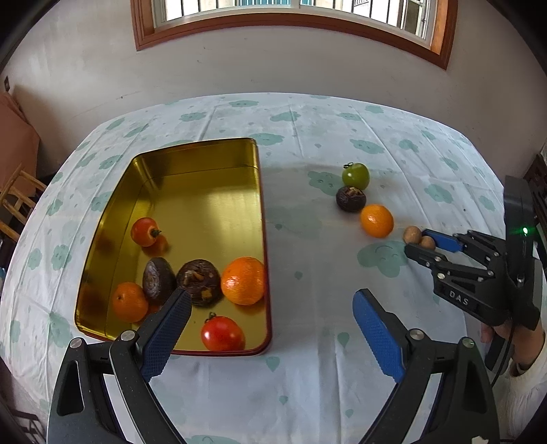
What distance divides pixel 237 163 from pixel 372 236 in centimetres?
19.0

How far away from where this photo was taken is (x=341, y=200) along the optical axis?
22.8 cm

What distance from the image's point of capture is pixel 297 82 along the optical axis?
75.9 centimetres

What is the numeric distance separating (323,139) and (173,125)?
306 mm

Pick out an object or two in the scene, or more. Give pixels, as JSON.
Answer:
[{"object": "gold-lined tin", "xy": [260, 212]}]

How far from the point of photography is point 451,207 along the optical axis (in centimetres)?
24.8

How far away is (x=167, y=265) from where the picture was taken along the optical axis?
6.46 inches

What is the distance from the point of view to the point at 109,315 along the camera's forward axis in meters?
0.15

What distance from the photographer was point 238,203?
0.786 ft

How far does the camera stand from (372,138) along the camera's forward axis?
0.34 meters

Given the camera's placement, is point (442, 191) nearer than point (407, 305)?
No

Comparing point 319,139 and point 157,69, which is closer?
point 319,139

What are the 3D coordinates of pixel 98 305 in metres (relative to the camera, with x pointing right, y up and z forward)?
(-0.169, -0.072, 0.145)

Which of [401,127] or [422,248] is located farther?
[401,127]

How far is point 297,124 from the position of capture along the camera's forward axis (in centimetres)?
35.6

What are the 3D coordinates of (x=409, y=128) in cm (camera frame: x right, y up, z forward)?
(34.0, 25.6, 39.4)

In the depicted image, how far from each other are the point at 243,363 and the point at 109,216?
0.660 ft

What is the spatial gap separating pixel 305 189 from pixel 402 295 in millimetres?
167
